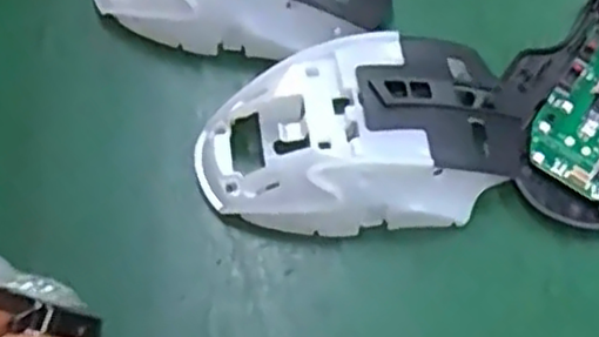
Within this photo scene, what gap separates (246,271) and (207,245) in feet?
0.055

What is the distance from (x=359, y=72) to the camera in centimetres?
27.7

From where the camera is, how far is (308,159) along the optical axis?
0.270 meters

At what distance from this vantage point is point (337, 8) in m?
0.313

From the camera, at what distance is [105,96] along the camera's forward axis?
0.321 meters

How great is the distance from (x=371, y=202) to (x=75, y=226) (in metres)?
0.106

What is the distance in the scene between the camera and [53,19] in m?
0.330

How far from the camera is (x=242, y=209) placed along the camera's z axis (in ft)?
0.929

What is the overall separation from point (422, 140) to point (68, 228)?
0.128 m

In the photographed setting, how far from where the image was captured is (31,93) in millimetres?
320

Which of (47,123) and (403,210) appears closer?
(403,210)

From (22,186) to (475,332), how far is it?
0.553ft

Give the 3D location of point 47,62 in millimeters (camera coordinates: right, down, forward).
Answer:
(-97, -41, 325)

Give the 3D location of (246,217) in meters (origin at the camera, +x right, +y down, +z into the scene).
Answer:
(-0.018, 0.017, 0.285)

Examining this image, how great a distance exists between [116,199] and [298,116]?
0.075 m

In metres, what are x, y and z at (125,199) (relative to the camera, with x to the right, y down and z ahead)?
(-0.063, 0.011, 0.303)

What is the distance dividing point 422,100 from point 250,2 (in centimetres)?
7.5

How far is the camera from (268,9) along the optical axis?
0.995 feet

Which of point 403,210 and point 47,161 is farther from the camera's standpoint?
point 47,161

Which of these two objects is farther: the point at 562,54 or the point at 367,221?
the point at 562,54

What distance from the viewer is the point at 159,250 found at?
0.292 metres
